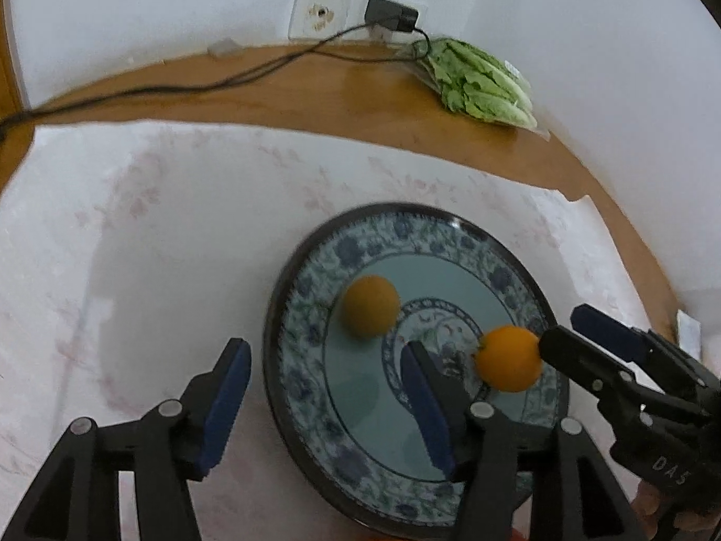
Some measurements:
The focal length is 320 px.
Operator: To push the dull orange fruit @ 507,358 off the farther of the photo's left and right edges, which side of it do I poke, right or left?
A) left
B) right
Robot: B) right
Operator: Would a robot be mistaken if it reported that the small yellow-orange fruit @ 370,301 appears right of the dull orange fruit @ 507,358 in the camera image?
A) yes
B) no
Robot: A) yes
